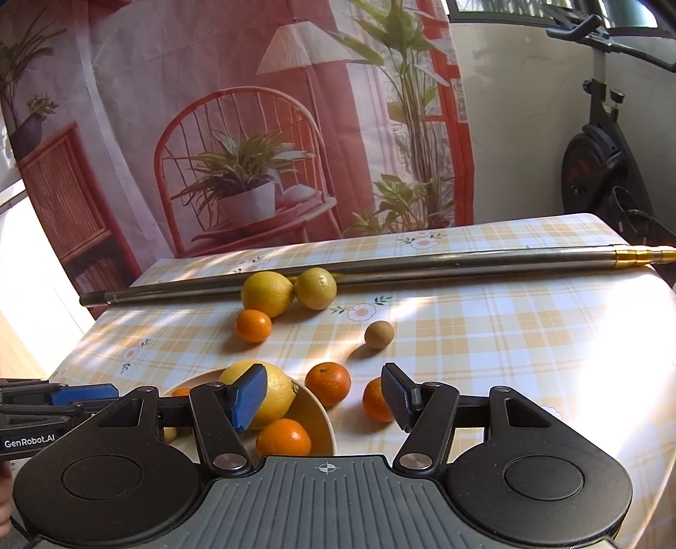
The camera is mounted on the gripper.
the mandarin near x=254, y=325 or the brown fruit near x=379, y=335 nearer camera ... brown fruit
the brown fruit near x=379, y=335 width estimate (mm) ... 30
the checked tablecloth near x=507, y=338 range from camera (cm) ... 25.4
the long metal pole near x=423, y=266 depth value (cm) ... 34.5
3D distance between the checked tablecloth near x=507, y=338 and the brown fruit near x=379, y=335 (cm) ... 12.2
